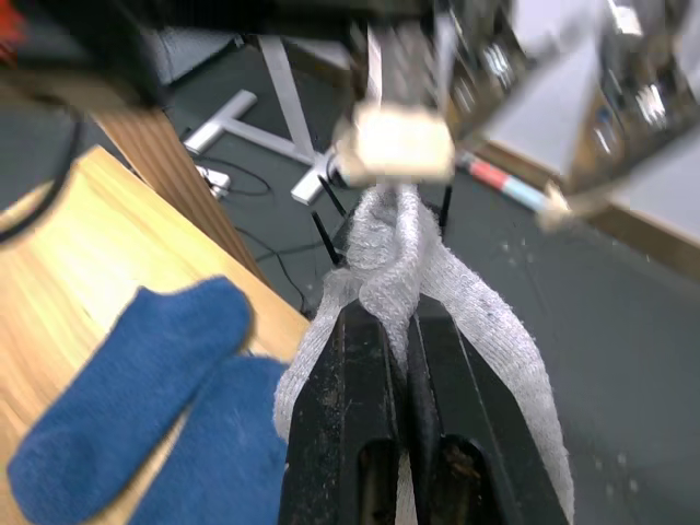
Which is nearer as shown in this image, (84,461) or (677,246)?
(84,461)

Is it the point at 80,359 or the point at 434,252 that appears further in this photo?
the point at 80,359

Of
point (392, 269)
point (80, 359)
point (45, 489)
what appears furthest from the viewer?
point (80, 359)

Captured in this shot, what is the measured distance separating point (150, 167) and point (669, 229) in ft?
3.226

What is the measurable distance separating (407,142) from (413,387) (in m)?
0.050

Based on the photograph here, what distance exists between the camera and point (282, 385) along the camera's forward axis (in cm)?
9.7

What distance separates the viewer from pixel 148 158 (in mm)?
368

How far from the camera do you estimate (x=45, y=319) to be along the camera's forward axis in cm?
33.2

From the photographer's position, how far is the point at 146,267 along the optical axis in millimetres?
344

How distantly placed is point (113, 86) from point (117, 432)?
26.4 centimetres

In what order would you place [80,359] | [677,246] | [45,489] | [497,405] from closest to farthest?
[497,405]
[45,489]
[80,359]
[677,246]

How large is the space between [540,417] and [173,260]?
1.027ft

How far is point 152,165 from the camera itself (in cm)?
37.5

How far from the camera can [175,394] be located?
0.903ft

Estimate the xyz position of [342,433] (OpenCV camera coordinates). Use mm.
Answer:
(-1, 24, 59)

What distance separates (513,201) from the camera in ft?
3.469

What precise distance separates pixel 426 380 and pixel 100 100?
0.071m

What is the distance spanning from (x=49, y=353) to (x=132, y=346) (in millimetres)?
72

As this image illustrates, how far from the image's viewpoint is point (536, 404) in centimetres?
9.0

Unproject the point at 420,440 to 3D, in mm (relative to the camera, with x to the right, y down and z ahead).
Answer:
(11, 28, 66)

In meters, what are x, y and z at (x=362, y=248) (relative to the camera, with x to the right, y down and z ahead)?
(0.003, -0.002, 0.096)

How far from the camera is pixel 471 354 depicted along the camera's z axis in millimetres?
72
